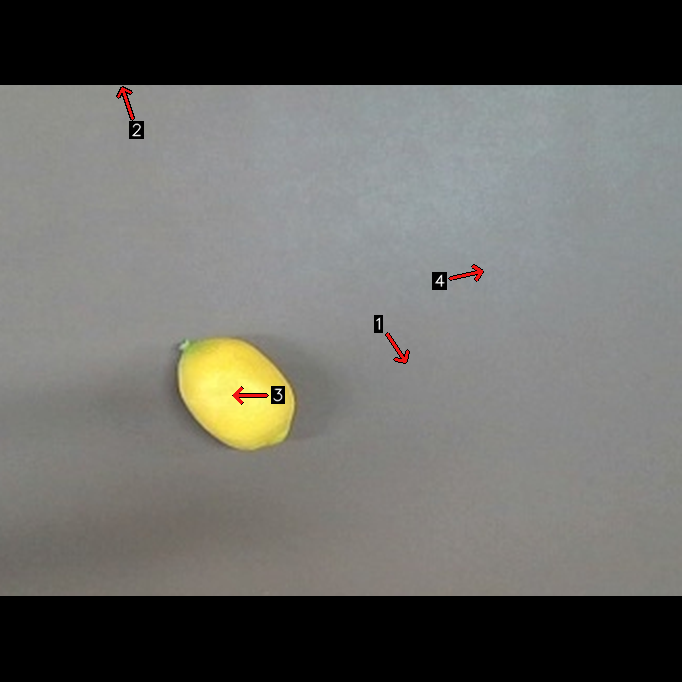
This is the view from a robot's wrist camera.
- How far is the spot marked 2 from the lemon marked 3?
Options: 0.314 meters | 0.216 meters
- 0.216 meters
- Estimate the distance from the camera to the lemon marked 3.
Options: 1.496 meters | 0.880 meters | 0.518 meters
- 0.518 meters
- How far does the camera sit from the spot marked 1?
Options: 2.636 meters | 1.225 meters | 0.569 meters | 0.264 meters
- 0.569 meters
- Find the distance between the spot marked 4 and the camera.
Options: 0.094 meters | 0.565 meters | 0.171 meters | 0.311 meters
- 0.565 meters
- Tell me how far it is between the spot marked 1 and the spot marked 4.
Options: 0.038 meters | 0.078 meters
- 0.078 meters
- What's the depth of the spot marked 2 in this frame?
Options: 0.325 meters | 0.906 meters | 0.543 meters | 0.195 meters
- 0.543 meters
